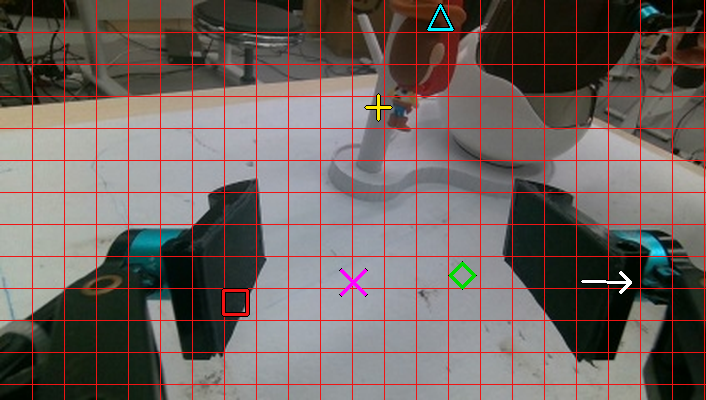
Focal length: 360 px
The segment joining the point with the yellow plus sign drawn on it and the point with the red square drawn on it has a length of 192 mm.
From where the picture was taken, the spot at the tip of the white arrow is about 69 mm away.
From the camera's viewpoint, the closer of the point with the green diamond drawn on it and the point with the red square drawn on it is the point with the red square drawn on it.
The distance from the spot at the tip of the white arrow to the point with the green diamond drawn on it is 164 mm.
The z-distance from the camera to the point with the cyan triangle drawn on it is 183 mm.
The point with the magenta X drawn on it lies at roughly 206 mm from the camera.
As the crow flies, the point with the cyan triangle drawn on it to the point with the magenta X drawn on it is 148 mm.
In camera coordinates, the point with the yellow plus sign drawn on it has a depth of 249 mm.
